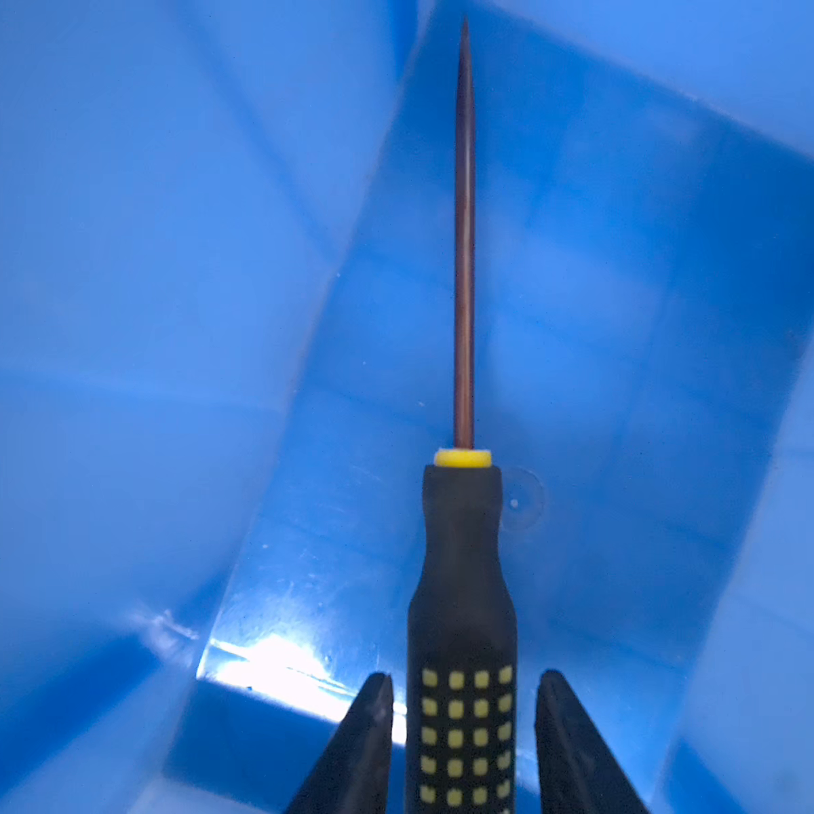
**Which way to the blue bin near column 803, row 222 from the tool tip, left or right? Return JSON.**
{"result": "right"}

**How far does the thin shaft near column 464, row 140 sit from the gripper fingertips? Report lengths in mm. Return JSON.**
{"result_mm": 112}

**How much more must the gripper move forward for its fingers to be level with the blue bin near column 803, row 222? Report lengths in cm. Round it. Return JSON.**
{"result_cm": 7}

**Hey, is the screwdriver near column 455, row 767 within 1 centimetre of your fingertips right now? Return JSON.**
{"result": false}

